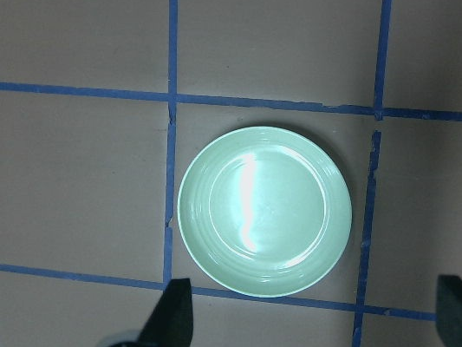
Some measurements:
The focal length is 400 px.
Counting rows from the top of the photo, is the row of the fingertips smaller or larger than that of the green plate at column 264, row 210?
larger

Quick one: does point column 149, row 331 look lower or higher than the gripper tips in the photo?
lower

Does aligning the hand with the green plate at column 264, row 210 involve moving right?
no

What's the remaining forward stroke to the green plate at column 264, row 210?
32.0 cm

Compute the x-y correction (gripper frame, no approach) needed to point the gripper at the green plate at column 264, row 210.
left: 3.1 cm, then down: 5.9 cm

